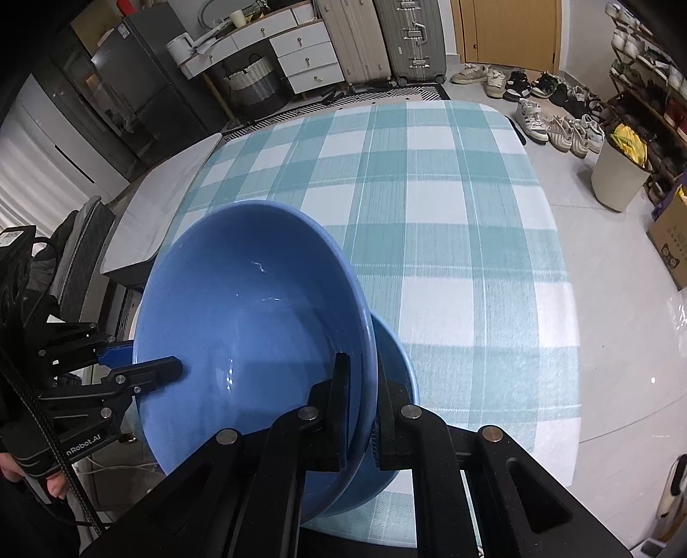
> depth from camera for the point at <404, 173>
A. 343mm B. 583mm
A. 343mm
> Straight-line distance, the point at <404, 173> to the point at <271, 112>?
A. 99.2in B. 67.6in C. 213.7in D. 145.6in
B. 67.6in
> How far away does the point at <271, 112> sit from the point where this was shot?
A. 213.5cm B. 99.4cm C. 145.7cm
C. 145.7cm
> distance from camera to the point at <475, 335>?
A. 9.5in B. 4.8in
A. 9.5in
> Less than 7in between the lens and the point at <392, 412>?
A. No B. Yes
B. Yes
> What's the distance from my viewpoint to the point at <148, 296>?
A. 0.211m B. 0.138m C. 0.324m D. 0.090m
B. 0.138m
